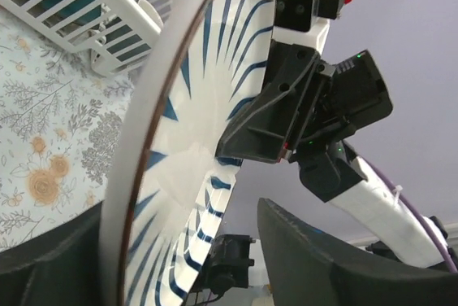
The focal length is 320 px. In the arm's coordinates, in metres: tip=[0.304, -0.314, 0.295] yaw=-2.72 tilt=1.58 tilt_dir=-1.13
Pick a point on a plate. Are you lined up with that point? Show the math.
Plate: pixel (169, 186)
Spot straight below the gripper: (166, 211)
Error right in the image: about -0.008 m
Error up in the image: about 0.007 m
Image right, in the arm's axes = (cos(yaw), sin(yaw)) = (cos(-2.72), sin(-2.72)) = (-0.912, -0.409)
Image up, in the arm's axes = (-sin(yaw), cos(yaw)) = (0.409, -0.912)
Move = error right * image right + error up * image up = -0.008 * (-0.912, -0.409) + 0.007 * (0.409, -0.912) = (0.010, -0.003) m
Goal = tip + move = (0.304, -0.314) + (0.010, -0.003) = (0.314, -0.317) m
Length of the move = sqrt(0.010^2 + (-0.003)^2) = 0.010 m
Lined up (within 0.02 m)? 0.010 < 0.02, so yes
